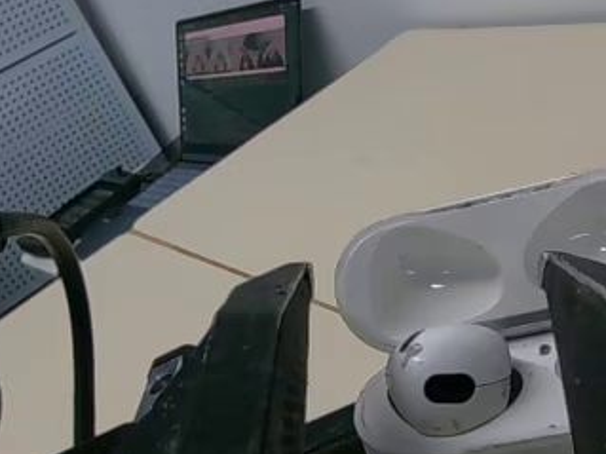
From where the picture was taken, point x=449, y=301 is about 0.112 m away.
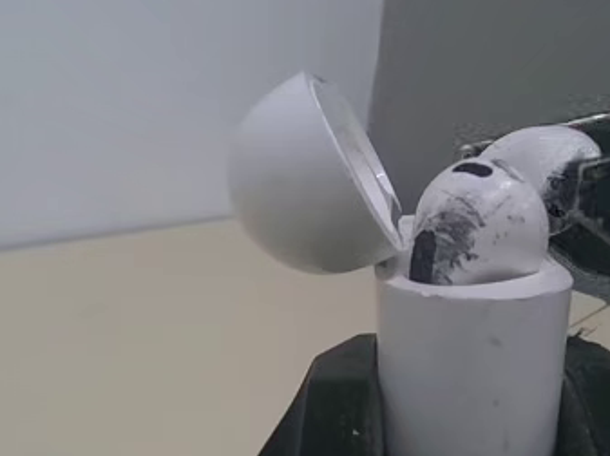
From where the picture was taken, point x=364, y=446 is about 0.065 m away.
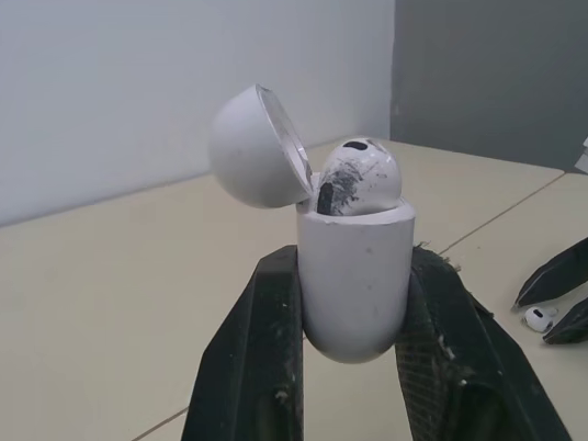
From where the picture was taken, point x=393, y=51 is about 0.839 m away.
